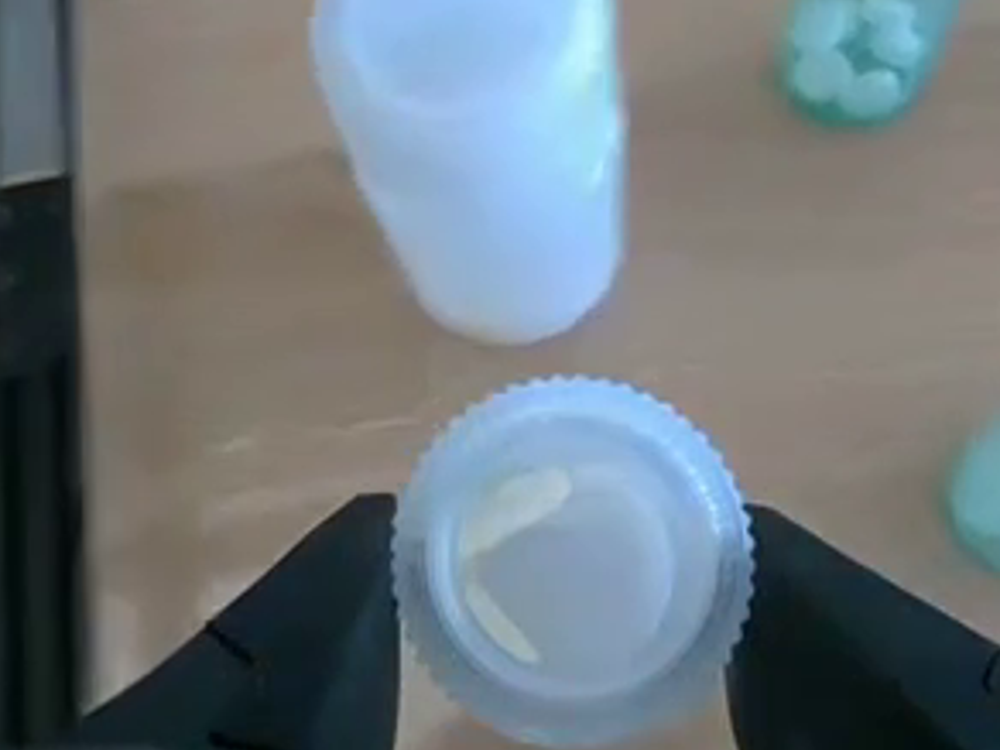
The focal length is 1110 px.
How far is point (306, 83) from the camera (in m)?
0.184
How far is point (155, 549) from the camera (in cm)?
16.4
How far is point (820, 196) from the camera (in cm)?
16.6
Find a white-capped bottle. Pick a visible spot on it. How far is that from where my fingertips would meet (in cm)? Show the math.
Where the fingertips would meet: at (578, 564), depth ≈ 11.0 cm
White-capped bottle: at (566, 566), depth ≈ 9.5 cm
Forward = object depth − fingertip depth = 9.5 − 11.0 = -1.5 cm
Right of the fingertips ≈ -0.2 cm
Down from the fingertips ≈ -0.2 cm
Total distance = √(forward² + right² + down²) = √((-1.5)² + (-0.2)² + (-0.2)²) = 1.5 cm
